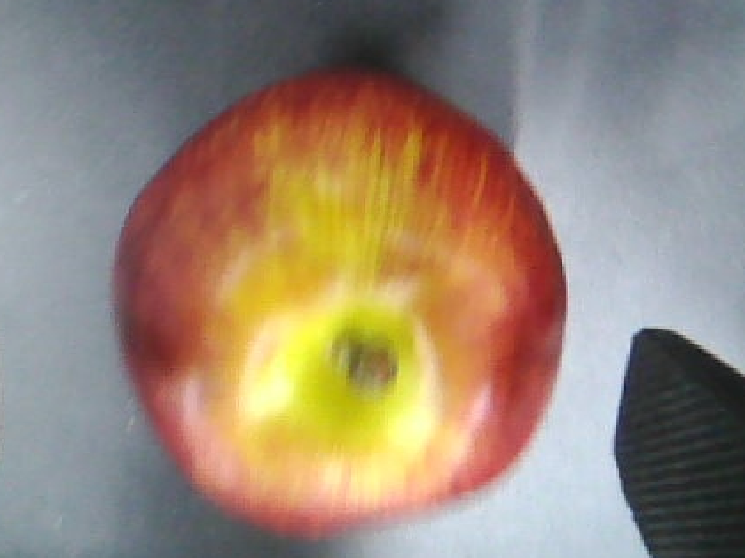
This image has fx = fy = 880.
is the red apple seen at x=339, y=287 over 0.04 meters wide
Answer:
yes
